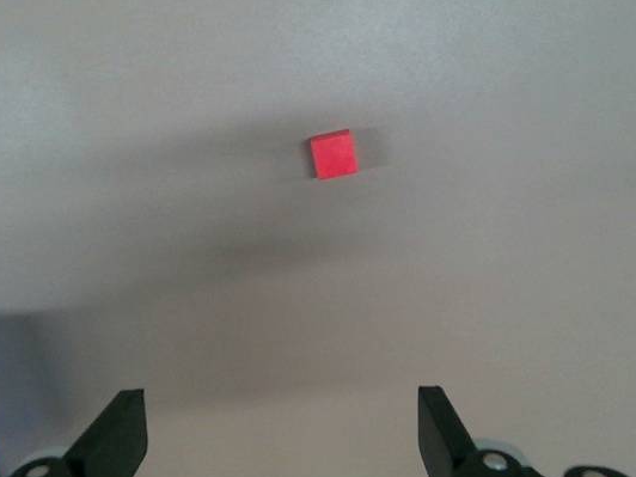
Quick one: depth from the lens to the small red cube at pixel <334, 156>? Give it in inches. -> Looks like 15.8in.
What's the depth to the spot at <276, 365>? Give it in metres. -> Close to 0.504m.
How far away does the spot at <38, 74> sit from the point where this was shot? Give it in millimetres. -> It's about 409mm away.
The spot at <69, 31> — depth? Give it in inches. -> Depth: 15.7in.
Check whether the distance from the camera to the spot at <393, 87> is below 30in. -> yes
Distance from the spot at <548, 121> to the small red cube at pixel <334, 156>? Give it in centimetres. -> The distance is about 19.9cm.
